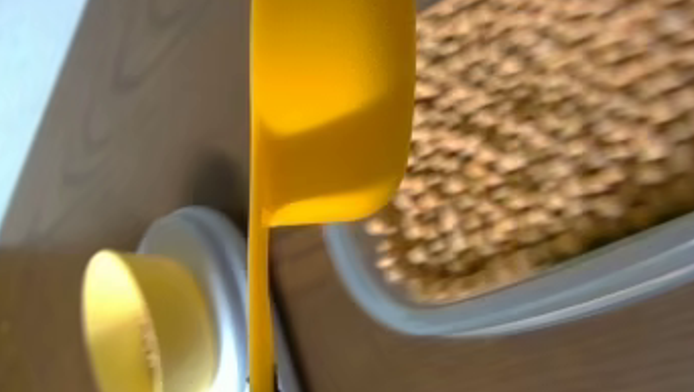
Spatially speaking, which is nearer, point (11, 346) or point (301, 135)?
point (301, 135)

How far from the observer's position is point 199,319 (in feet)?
1.249

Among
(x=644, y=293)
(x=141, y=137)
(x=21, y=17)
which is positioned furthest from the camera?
(x=21, y=17)

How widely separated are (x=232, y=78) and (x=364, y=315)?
0.589 ft

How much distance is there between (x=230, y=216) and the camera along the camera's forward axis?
1.439 ft

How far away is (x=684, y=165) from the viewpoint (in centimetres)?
18.0

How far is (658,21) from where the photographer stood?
18.3cm

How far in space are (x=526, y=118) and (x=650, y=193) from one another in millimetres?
41

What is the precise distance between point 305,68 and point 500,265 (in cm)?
11.0

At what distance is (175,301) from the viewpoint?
372 millimetres

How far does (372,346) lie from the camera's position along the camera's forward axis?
1.119ft

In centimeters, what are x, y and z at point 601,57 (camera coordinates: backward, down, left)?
(-19.2, -3.7, -6.8)

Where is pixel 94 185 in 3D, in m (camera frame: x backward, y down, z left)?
(-0.642, -0.011, 0.256)

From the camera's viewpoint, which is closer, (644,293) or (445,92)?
(644,293)

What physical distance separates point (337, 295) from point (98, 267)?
164 mm

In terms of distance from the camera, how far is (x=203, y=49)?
1.473 ft

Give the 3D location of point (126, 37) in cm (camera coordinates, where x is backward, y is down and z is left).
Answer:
(-54.3, -13.3, 18.6)

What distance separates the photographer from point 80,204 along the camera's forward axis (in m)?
0.682

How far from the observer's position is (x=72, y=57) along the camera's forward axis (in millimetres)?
659

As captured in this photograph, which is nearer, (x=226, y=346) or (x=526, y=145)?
(x=526, y=145)

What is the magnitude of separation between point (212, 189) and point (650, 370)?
301mm

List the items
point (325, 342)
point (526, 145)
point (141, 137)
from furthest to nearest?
1. point (141, 137)
2. point (325, 342)
3. point (526, 145)

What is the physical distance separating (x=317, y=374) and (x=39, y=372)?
2.325 ft
